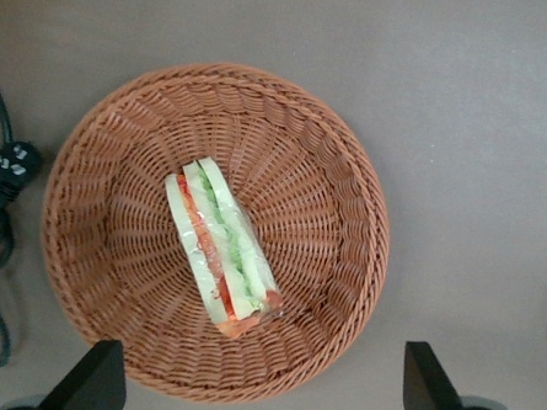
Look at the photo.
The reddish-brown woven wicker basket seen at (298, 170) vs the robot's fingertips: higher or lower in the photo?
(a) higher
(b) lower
a

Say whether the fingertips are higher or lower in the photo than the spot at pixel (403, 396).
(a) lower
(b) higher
b

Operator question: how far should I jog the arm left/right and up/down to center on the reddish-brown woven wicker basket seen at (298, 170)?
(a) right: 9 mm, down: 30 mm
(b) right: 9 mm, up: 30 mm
b

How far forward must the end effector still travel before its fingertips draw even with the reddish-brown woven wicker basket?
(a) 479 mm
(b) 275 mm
b

